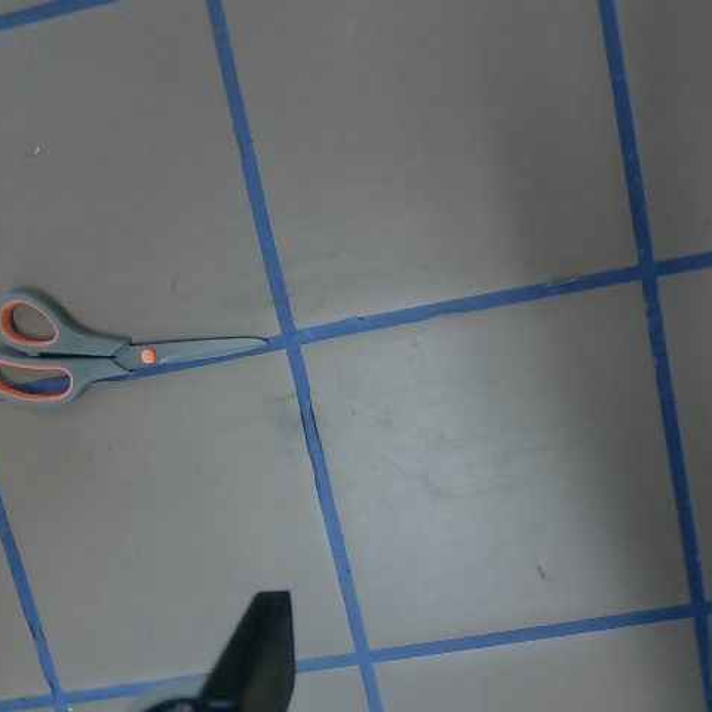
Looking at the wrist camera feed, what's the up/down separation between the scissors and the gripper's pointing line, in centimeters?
up by 2.6

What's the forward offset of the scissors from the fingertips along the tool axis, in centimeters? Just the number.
32.1

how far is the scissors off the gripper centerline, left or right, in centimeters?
left by 26.9

